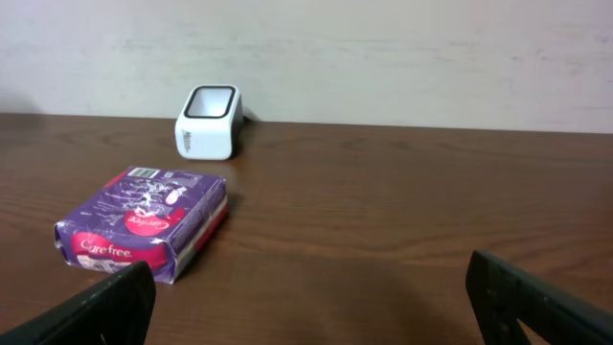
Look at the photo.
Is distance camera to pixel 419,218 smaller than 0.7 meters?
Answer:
Yes
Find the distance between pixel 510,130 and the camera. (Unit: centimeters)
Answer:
57.4 centimeters
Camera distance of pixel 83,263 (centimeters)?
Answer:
29.2 centimeters
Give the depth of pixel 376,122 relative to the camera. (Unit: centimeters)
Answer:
59.7 centimeters
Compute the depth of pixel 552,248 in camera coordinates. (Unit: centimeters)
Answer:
32.2 centimeters
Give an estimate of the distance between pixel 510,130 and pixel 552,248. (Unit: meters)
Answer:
0.322 meters
